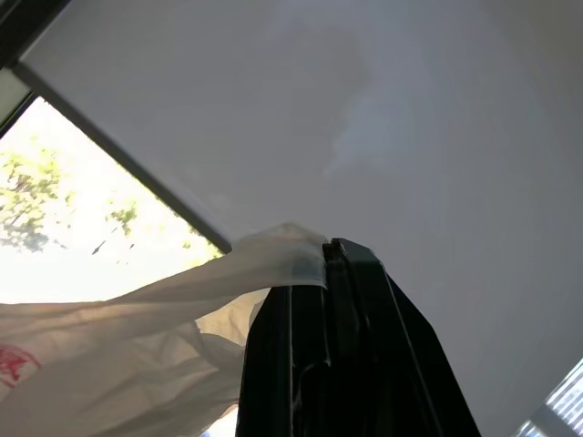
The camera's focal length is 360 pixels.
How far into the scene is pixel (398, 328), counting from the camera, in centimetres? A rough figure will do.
7 cm

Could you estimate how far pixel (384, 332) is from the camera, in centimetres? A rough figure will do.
6 cm

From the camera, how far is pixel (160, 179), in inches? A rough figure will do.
24 in

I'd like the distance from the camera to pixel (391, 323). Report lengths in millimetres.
66 mm

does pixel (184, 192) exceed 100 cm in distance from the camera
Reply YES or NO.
NO

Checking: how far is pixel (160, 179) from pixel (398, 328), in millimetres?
611 mm

